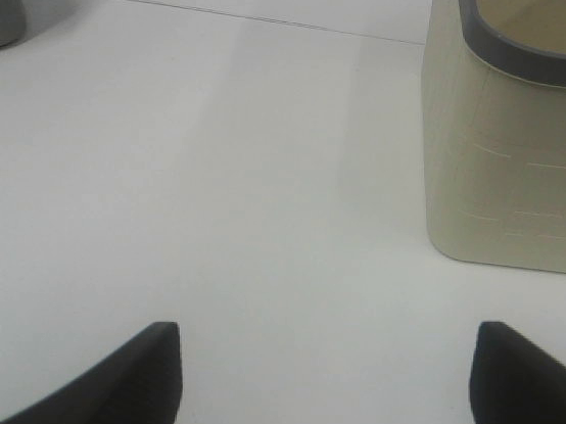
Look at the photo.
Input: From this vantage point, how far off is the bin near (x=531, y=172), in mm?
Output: about 346 mm
